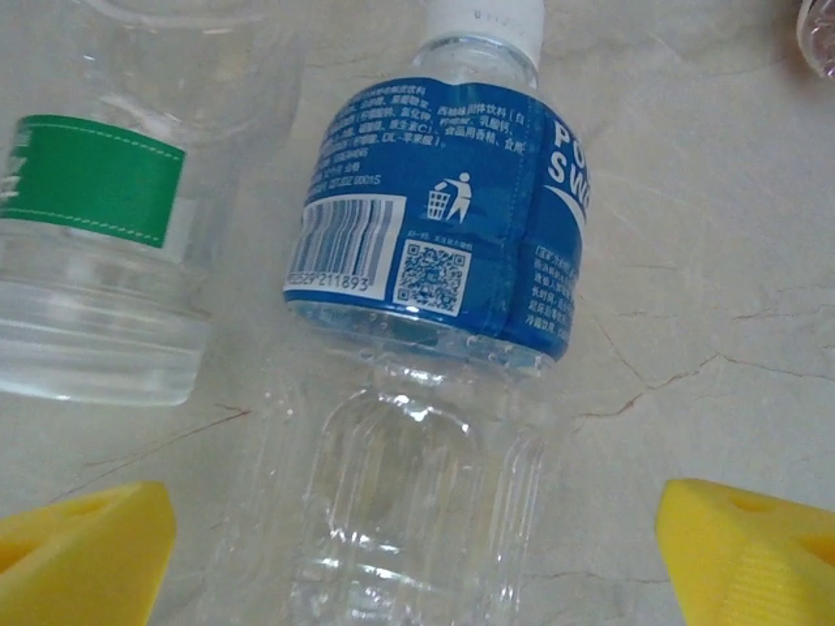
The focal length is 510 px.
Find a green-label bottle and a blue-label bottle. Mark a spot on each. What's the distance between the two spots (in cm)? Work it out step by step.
Green-label bottle: pixel (91, 183), depth ~ 8.6 cm
Blue-label bottle: pixel (431, 235), depth ~ 9.1 cm
Offset in the image plane ~ 5.8 cm
Depth offset = 9.1 - 8.6 = 0.5 cm
Straight-line distance = sqrt(offset in the image plane**2 + depth offset**2) = sqrt(5.8**2 + 0.5**2) = 5.8 cm
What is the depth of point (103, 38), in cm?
13.1
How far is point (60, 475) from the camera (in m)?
0.121
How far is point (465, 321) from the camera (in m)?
0.090
